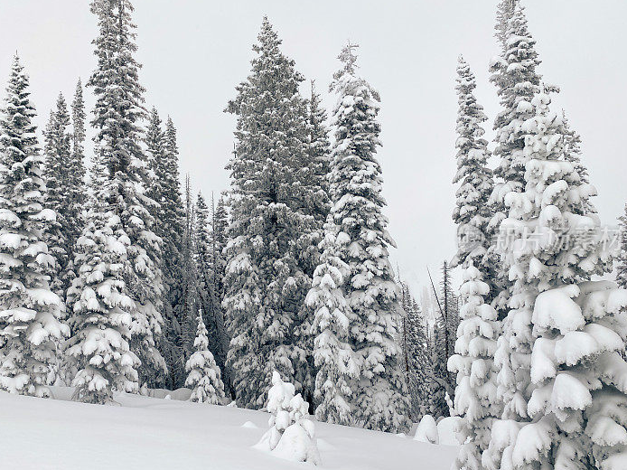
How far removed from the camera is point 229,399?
3338cm

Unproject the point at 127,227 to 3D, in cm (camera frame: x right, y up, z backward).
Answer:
(-865, 36, -2208)

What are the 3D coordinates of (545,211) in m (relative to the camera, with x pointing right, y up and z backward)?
(4.69, 0.47, -9.91)

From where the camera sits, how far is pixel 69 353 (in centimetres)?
1888

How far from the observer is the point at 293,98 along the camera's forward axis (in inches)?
944

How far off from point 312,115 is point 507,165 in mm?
14065

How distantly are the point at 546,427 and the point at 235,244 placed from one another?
1612 cm

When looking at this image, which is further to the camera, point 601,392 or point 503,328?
point 503,328

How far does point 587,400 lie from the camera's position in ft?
27.6

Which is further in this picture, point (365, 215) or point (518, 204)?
point (365, 215)

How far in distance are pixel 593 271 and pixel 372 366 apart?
43.8 ft

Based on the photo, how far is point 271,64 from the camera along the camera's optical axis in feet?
78.8

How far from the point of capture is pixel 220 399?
30.2 m

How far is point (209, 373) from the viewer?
28.5 metres

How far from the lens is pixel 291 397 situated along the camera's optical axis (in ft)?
33.9

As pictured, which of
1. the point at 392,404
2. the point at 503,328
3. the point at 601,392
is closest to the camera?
the point at 601,392

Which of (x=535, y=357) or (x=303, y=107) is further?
(x=303, y=107)

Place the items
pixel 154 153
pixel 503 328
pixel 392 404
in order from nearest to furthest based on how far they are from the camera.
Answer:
1. pixel 503 328
2. pixel 392 404
3. pixel 154 153

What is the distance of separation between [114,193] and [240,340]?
8.74m

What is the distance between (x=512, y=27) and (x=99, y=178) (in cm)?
1966

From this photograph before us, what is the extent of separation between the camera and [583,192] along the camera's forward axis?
10212 mm

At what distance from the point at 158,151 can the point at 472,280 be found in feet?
85.0

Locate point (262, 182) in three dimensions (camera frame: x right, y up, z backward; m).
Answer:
(-2.47, 2.55, -23.12)
